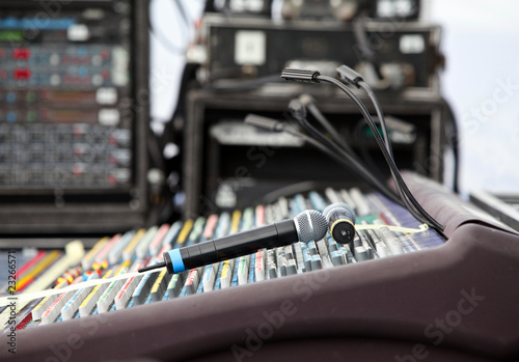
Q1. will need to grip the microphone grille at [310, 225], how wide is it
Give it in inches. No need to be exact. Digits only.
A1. 2

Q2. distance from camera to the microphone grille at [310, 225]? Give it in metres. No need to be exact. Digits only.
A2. 1.20

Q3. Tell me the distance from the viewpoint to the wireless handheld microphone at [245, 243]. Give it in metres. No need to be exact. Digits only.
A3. 1.19

